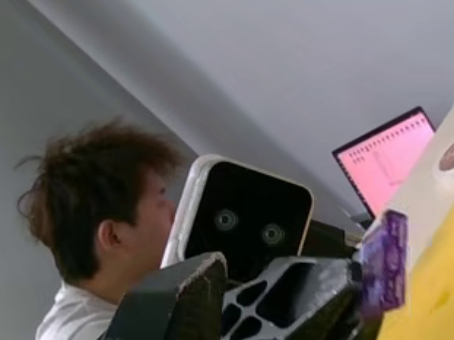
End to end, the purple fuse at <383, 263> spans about 0.018 m.
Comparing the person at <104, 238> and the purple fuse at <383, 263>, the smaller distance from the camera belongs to the purple fuse.
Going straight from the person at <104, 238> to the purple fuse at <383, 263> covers 0.871 m.
